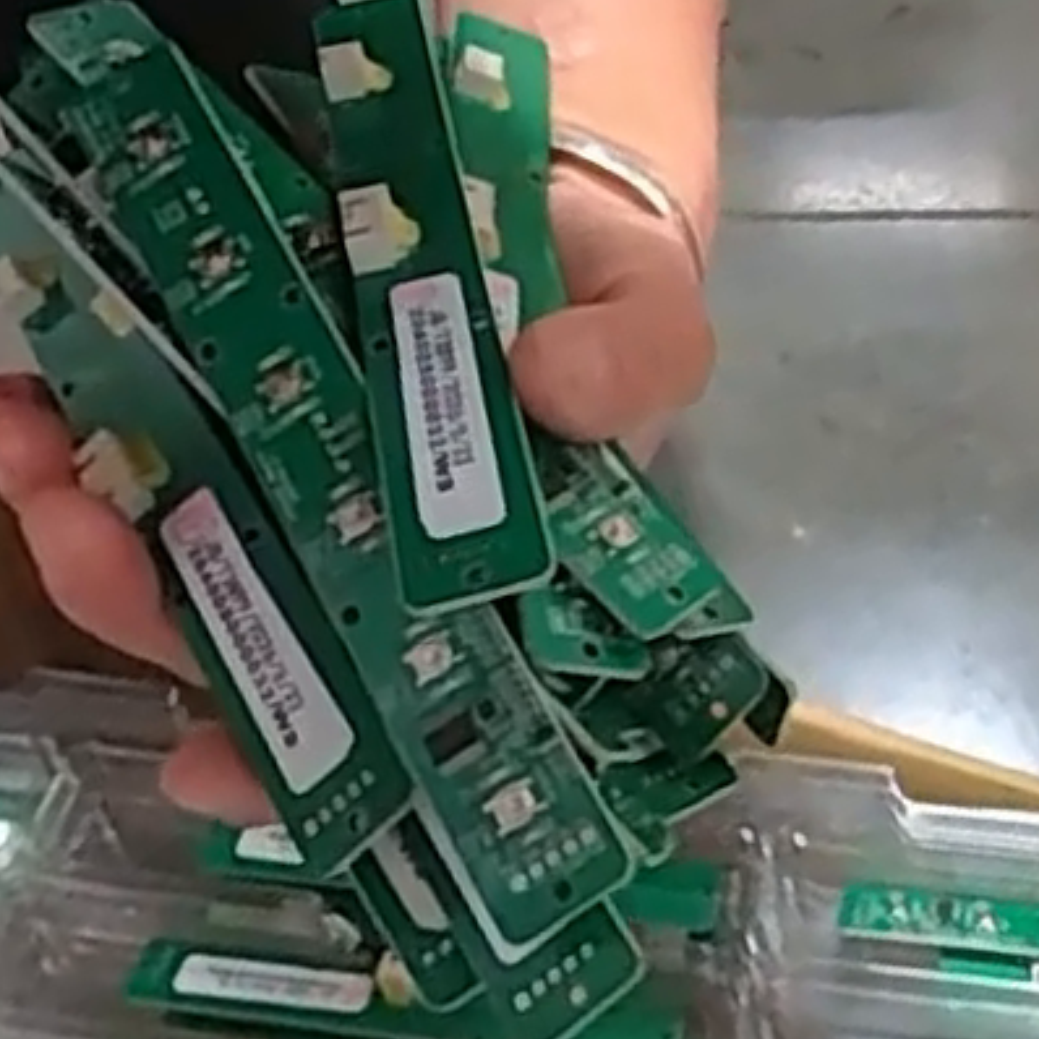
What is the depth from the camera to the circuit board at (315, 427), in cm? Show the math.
Edge pixels: (91, 4), (571, 919)
True size across the line of sight ≈ 14.1 cm
Apparent size = √((571 − 91)² + (919 − 4)²) = 1033 px
Focal length ≈ 1650 px
Depth = focal length × true size / apparent size = 1650 × 14.1 / 1033 = 22.5 cm
